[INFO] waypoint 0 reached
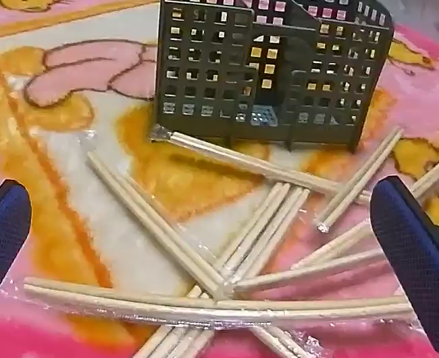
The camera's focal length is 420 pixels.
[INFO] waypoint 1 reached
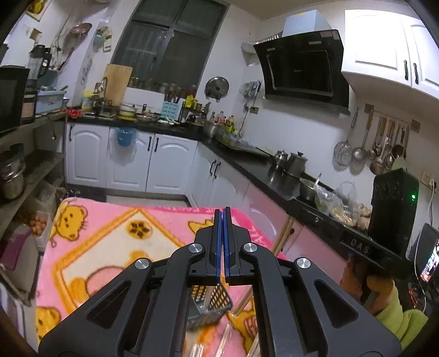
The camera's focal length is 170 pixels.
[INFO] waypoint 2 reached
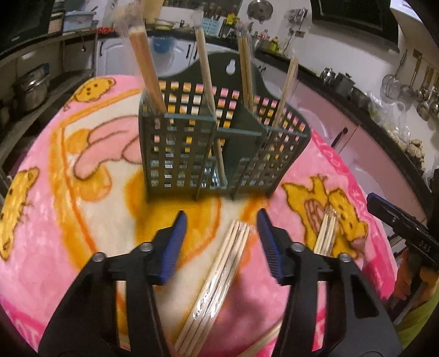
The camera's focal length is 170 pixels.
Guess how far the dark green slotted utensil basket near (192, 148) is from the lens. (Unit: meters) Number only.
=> 0.152
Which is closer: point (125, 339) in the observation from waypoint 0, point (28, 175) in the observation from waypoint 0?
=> point (125, 339) in the observation from waypoint 0
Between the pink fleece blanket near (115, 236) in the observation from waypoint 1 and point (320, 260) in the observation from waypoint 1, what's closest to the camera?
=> pink fleece blanket near (115, 236) in the observation from waypoint 1
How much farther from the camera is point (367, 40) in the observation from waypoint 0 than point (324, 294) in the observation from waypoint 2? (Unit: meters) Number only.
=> 0.141
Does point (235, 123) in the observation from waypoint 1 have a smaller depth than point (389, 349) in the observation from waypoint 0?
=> no
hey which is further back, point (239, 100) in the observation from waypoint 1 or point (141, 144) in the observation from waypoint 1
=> point (239, 100) in the observation from waypoint 1
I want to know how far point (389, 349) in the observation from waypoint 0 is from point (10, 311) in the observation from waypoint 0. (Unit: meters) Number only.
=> 0.187
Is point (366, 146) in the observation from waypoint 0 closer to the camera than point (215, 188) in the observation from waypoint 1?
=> yes
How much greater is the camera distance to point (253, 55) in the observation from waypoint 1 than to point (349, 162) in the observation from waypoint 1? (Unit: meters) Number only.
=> 0.980
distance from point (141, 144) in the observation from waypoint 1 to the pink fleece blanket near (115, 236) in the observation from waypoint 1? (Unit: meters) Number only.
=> 1.074
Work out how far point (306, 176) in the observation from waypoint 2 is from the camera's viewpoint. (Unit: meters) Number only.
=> 0.304
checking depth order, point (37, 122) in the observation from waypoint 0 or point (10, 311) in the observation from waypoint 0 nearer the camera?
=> point (10, 311) in the observation from waypoint 0
